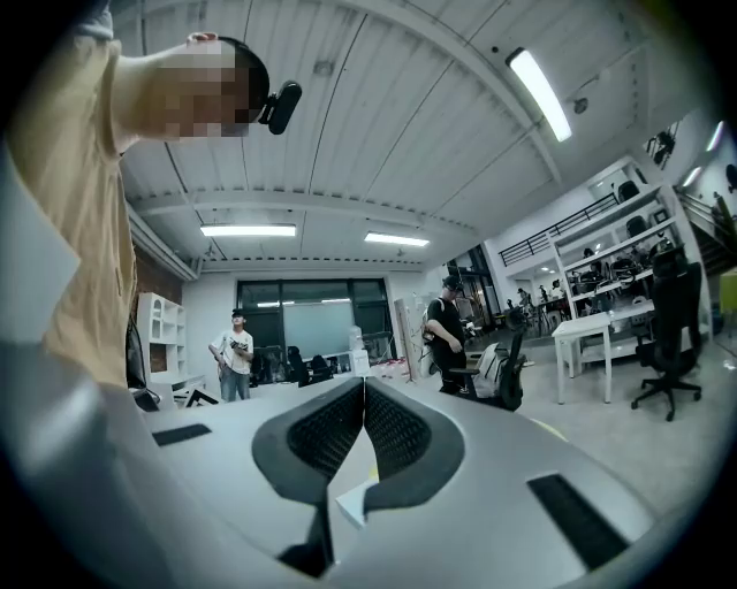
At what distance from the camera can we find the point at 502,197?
2.529 m

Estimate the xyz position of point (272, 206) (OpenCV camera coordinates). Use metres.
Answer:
(-1.240, -1.142, 2.035)

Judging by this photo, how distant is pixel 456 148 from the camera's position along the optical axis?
1.678 m

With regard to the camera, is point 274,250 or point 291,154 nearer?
point 291,154

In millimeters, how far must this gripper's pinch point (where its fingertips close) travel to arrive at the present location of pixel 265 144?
2312

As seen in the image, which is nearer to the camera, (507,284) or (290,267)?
(290,267)

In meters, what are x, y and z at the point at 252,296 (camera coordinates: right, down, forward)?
(-2.970, 0.122, 4.145)

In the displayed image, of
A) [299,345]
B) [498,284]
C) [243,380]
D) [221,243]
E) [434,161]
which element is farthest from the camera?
[498,284]

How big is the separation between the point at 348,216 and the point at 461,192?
6.447ft

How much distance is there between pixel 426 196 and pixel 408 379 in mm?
3665

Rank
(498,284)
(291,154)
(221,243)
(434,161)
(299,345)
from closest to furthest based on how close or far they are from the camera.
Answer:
1. (291,154)
2. (434,161)
3. (221,243)
4. (299,345)
5. (498,284)

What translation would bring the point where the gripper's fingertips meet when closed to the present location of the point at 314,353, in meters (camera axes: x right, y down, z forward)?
(-1.285, 1.553, 4.149)

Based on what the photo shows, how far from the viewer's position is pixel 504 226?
3499 mm

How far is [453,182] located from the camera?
7.381 feet

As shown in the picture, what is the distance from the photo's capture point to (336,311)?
15.581 ft

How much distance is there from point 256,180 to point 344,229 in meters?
1.748

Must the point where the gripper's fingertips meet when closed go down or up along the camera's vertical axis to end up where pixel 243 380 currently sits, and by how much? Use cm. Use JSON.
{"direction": "down", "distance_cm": 143.1}

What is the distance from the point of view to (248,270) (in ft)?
12.703

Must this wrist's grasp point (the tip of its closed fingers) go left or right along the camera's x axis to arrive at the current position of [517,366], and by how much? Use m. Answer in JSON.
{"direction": "right", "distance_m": 1.366}

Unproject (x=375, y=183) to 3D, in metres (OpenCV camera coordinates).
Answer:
(0.153, -1.519, 2.208)

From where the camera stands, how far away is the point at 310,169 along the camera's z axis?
72.03 inches

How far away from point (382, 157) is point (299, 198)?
1.210 metres

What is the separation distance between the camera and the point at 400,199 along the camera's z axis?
2.567 meters

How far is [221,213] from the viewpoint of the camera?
2094mm

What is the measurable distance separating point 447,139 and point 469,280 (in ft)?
18.806

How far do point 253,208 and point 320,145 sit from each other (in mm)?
1406

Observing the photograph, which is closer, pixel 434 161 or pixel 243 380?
pixel 434 161
